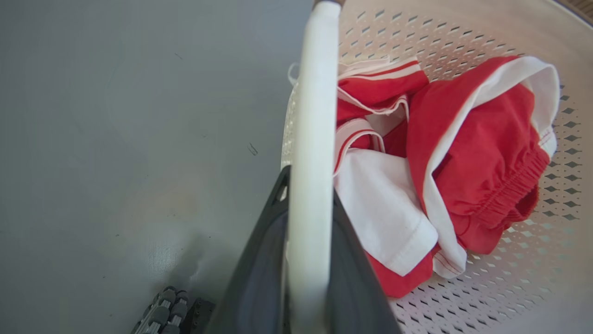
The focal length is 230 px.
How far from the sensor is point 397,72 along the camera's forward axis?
16.2cm

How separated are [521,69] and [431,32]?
0.226ft

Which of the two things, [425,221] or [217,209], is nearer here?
[425,221]

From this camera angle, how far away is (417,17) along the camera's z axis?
0.16 metres

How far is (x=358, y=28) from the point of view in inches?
6.03

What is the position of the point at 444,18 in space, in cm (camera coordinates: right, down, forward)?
(10.9, -10.2, 15.9)

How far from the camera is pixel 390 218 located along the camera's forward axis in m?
0.14

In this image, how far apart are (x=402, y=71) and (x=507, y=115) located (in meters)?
0.07

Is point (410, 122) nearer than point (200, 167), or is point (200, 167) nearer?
point (410, 122)

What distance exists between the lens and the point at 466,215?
6.00 inches

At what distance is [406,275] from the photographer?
0.16 metres

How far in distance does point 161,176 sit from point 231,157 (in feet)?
0.38

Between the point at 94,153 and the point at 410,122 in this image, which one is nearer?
the point at 410,122

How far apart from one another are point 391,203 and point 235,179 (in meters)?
0.31

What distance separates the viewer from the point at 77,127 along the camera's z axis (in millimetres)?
338

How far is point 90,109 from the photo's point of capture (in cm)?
34.3

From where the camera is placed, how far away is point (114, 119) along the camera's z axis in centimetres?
35.3

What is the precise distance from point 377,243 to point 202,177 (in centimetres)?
32.3

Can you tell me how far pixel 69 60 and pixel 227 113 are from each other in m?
0.25

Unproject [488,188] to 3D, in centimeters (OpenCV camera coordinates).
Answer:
(12.4, 1.9, 14.1)

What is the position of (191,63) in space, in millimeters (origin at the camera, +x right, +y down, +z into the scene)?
(-178, -163, 381)
